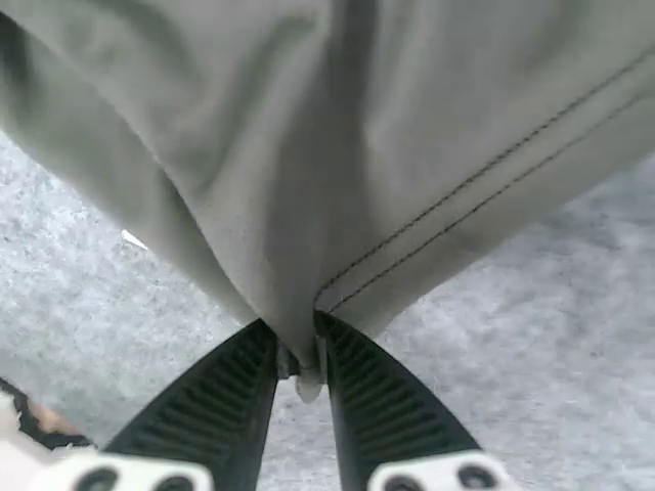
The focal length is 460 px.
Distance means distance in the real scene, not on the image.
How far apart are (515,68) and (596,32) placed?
1.9 centimetres

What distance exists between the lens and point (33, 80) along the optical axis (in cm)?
13.7

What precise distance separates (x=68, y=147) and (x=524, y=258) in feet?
0.487

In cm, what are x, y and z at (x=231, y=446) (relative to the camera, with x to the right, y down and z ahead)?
(-1.9, 3.6, 8.3)

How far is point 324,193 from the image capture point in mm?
142

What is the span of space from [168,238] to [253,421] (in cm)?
8.5

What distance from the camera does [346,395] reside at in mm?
99

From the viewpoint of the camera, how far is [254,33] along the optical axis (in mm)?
122

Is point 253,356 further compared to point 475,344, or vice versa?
point 475,344

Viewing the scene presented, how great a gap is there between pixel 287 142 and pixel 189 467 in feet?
0.290

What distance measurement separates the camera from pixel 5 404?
233 millimetres

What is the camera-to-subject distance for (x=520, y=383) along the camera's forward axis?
0.177 metres

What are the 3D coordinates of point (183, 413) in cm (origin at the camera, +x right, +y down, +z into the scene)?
(-2.9, 3.2, 8.8)

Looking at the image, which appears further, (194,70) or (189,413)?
(194,70)

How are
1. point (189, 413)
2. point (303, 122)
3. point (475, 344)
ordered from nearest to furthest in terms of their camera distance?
point (189, 413)
point (303, 122)
point (475, 344)

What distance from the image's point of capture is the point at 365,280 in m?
0.153

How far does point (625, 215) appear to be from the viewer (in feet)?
0.447

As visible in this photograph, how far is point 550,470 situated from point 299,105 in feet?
0.608

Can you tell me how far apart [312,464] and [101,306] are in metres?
0.124

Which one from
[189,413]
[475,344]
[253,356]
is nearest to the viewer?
[189,413]

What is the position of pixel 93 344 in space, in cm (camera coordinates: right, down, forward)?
(-10.8, 4.3, 20.4)

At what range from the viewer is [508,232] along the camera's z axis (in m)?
0.136

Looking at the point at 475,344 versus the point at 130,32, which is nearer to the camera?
the point at 130,32
